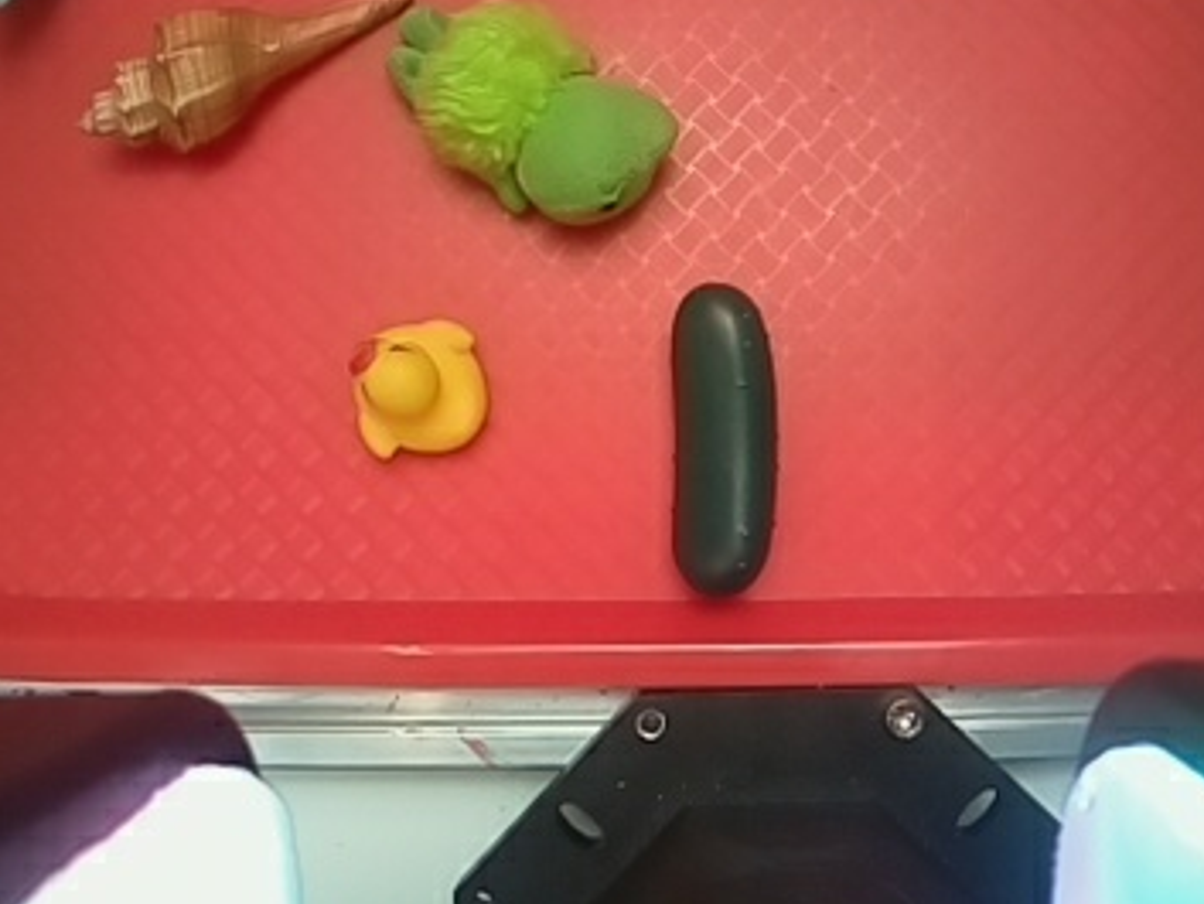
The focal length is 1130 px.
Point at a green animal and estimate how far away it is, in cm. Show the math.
Position in the image: (509, 97)
Endpoints: (475, 171), (575, 42)
Apparent size = √((575 − 475)² + (171 − 42)²) = 163 px
Physical size ≈ 3.9 cm
Distance from the camera = focal length × physical size ÷ apparent size = 1130 × 3.9 ÷ 163 = 27.0 cm
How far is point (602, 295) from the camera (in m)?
0.283
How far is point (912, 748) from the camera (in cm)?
25.3
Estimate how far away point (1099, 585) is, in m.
0.272
